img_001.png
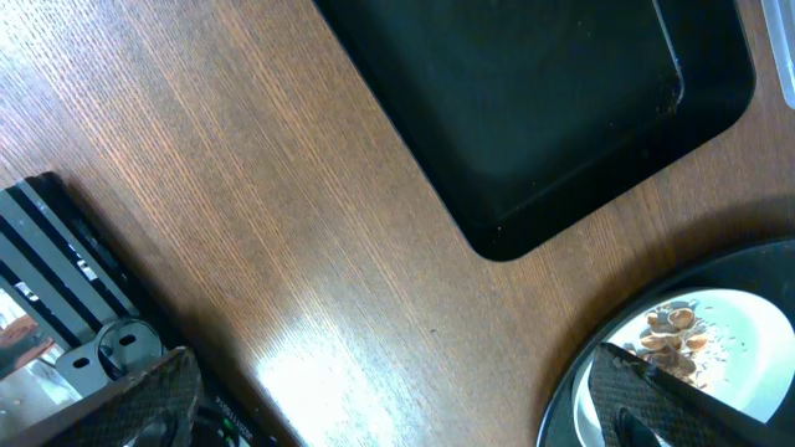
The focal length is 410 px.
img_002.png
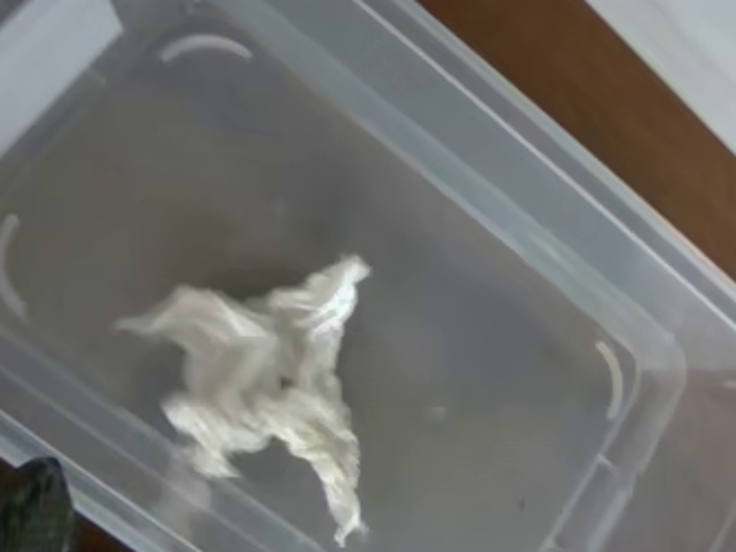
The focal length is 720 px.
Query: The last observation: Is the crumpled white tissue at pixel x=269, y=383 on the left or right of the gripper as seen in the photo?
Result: Left
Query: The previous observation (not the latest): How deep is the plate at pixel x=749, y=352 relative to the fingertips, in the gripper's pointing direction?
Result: Approximately 18.5 cm
